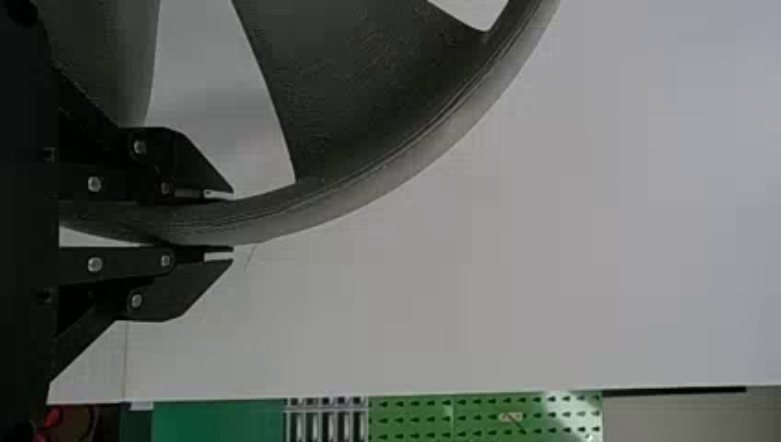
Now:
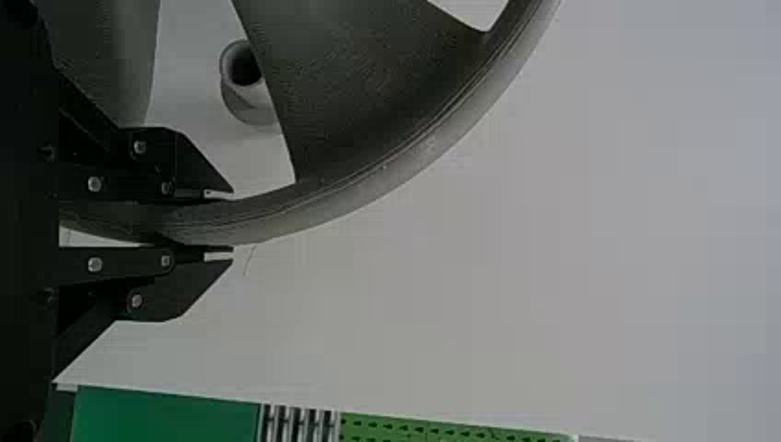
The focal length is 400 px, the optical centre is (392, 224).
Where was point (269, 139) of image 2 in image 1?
hidden
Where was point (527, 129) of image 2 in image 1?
[577, 98]
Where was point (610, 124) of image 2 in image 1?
[651, 87]
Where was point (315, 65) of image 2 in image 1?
moved
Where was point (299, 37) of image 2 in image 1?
moved
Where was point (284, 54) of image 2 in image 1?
moved
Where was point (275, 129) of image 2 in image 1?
hidden
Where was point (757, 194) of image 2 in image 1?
out of view
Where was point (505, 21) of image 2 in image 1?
on the gripper
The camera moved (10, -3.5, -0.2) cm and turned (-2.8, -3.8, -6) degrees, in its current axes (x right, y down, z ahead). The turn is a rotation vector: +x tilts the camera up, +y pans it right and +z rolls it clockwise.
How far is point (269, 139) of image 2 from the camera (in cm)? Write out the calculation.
Match in image 1: hidden, so can't triangulate
Depth by eye ~ 39.6 cm
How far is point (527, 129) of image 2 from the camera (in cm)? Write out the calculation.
Match in image 1: (577, 98)
Lens distortion: small
With the camera's turn undone = (577, 98) rotated by (2.8, 3.8, 6) degrees = (628, 94)
Parallax in x = 628 - 527 = 101 px
Pixels from centre = 628 - 392 = 236 px
Depth = (focal length * move right - pixels from centre * move ahead) / parallax = (400 * 10 - 236 * (-0.2)) / 101 = (4000 - (-47.2)) / 101 = 4047.2 / 101 = 40.1 cm
